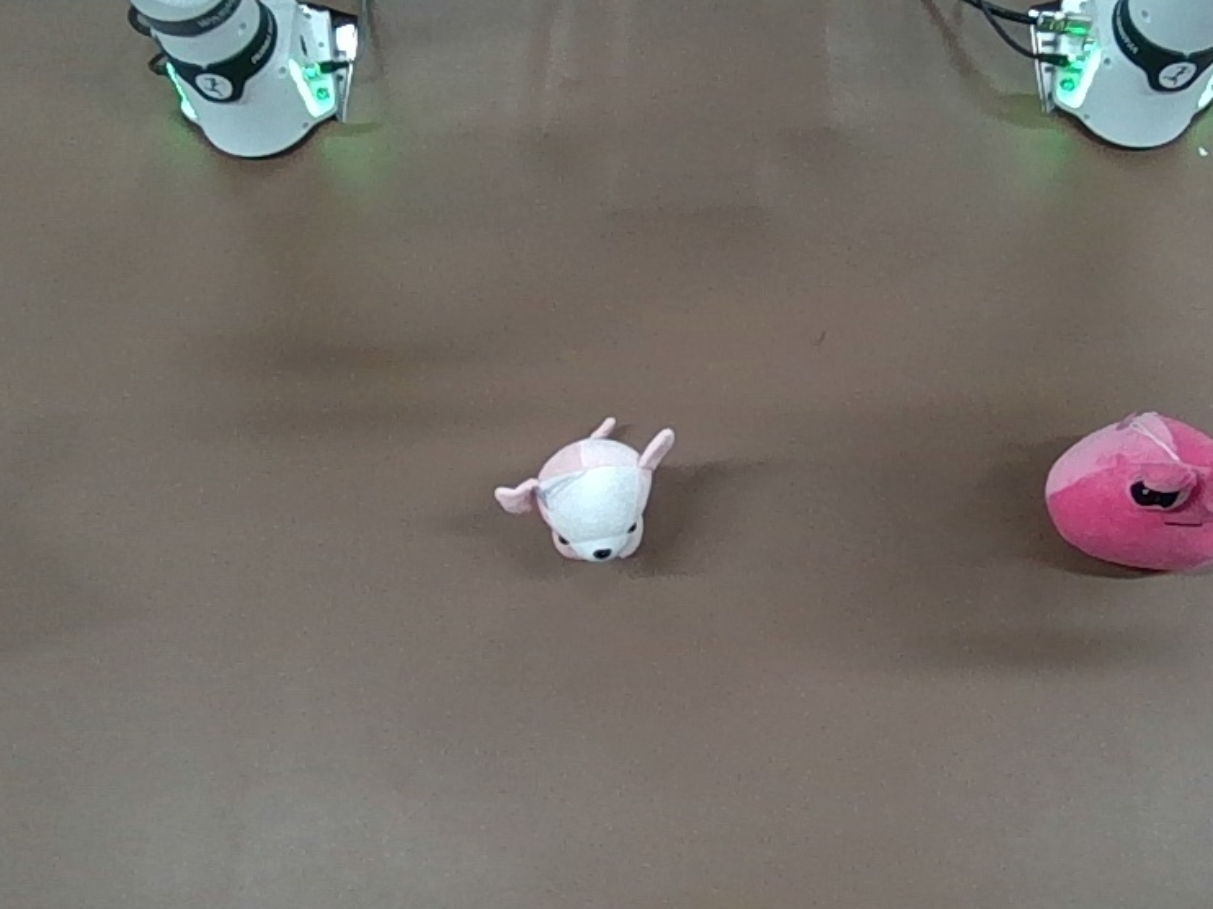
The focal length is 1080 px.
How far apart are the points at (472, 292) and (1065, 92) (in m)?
0.740
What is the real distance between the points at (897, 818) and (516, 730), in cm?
37.4
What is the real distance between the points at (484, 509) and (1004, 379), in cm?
57.9
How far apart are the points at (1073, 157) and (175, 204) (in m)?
1.063
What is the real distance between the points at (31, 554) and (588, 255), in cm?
67.1
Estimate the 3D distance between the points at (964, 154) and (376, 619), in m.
0.854
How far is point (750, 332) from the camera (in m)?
1.203
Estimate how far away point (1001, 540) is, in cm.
110.8
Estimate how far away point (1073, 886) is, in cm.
99.0
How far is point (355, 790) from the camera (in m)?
1.034
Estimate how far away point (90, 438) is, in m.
1.169
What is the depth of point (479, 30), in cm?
135.1
